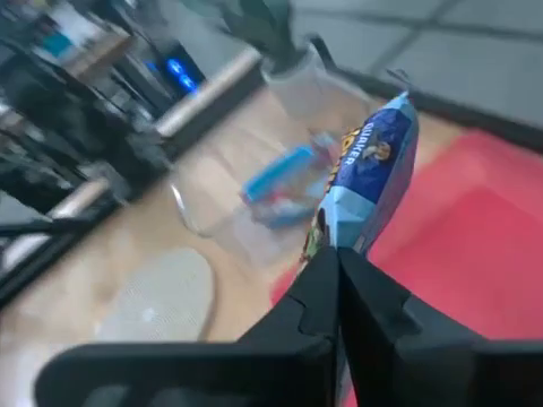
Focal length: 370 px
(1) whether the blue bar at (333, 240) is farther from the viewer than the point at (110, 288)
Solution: no
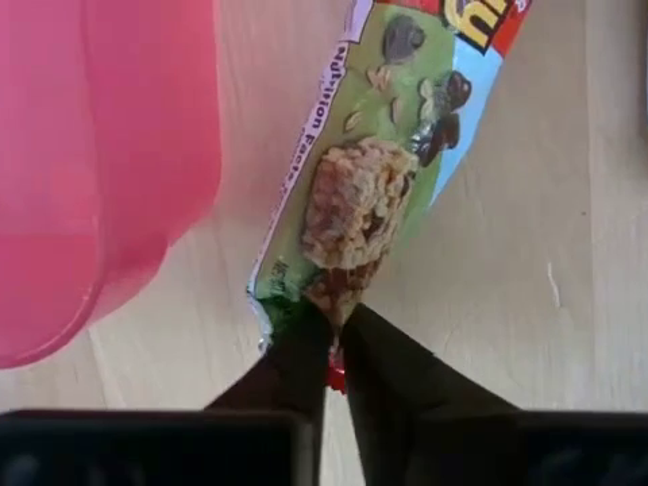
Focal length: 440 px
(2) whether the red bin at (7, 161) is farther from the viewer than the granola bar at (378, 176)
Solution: yes
